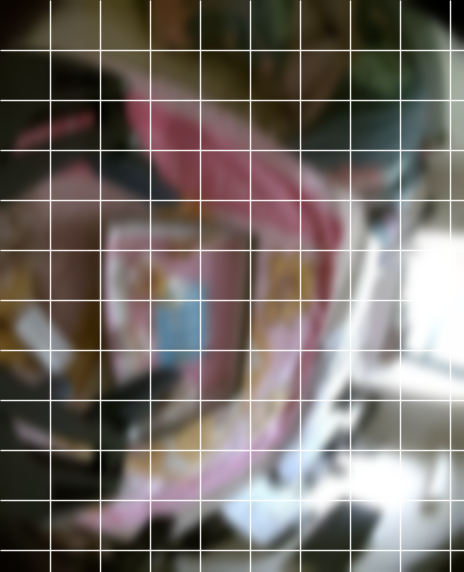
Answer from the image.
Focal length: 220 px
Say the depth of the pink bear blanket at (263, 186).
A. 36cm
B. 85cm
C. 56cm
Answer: A
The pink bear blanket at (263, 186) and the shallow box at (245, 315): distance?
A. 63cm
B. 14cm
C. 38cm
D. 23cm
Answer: D
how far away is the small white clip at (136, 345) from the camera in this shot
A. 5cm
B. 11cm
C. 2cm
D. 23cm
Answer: D
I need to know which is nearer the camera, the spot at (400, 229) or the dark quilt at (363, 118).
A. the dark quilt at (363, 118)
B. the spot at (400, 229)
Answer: A
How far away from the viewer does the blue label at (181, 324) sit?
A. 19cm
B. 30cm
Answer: B
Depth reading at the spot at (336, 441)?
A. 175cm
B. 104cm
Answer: A
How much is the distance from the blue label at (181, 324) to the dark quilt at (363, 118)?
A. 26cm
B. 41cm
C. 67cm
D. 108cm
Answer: B
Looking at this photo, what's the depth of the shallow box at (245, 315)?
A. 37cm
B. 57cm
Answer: A
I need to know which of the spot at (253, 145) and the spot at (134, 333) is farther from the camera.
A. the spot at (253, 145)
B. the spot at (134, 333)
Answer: A
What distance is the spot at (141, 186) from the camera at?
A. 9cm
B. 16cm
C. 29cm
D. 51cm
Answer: A
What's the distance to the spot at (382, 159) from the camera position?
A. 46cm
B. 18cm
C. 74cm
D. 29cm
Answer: D
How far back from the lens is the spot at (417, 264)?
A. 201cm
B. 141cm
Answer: A
